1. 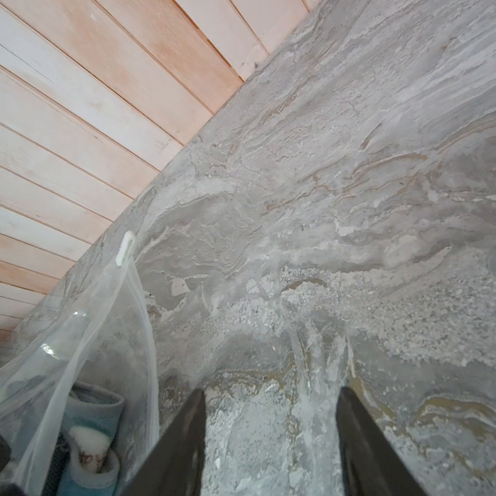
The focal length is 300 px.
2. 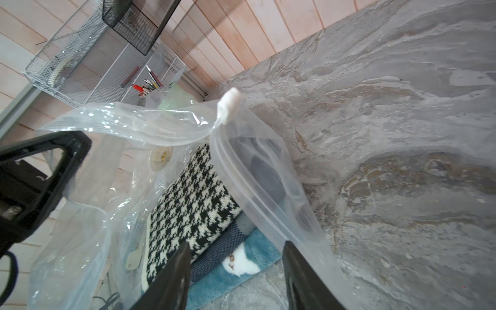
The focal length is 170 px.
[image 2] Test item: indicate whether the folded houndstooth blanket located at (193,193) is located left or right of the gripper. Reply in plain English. Relative to the gripper, the folded houndstooth blanket located at (193,193) is on the left.
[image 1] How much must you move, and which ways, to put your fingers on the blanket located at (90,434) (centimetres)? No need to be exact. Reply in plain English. The TCP reaches the blanket located at (90,434) after a tool-frame translation of 17 cm to the left, 18 cm down and 10 cm forward.
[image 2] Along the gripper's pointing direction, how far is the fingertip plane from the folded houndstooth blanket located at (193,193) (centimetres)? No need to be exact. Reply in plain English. The fingertips would draw level with the folded houndstooth blanket located at (193,193) after a forward move of 17 cm.
